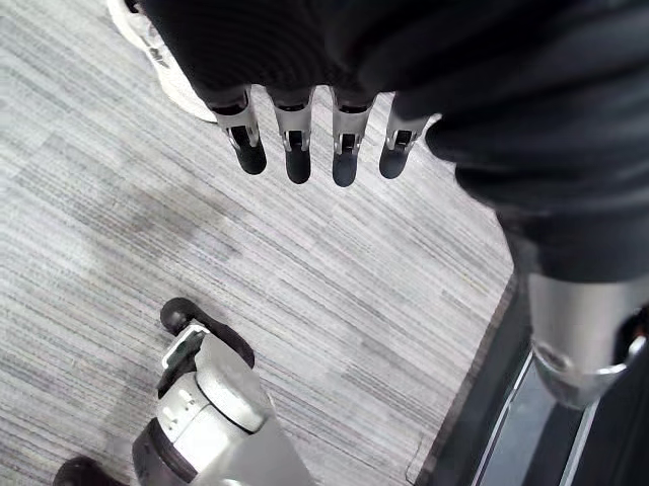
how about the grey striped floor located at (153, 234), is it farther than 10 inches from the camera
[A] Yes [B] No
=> [A]
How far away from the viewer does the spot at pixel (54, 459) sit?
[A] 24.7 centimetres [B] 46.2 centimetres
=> [B]
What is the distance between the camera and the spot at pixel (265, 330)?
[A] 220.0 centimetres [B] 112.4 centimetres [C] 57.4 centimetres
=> [C]
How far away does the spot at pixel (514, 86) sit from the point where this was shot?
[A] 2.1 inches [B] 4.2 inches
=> [A]
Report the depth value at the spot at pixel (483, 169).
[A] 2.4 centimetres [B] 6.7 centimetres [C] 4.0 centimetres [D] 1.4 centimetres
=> [B]
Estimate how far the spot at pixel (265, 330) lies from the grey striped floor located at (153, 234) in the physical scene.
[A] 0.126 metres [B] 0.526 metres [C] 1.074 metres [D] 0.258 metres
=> [D]
